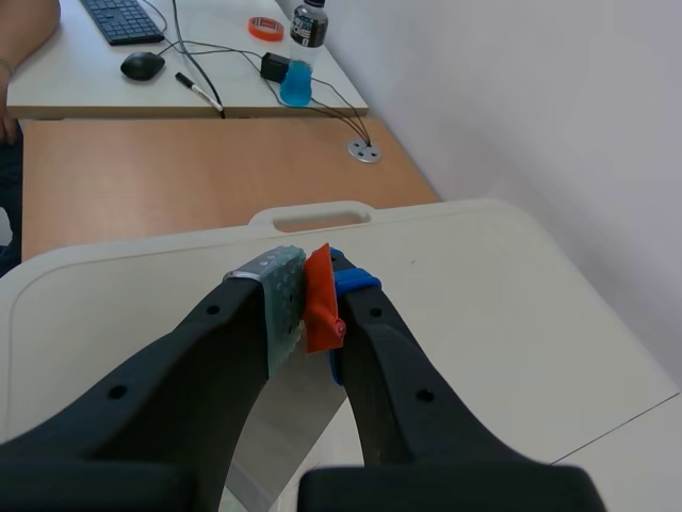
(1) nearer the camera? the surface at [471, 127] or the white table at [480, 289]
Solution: white table at [480, 289]
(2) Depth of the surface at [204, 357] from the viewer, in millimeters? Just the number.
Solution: 78
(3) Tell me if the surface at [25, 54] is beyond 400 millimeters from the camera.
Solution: Yep
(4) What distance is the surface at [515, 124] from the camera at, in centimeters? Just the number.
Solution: 65.0
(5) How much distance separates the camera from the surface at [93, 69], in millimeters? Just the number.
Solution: 767
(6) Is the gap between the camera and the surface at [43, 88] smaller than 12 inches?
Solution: Nope
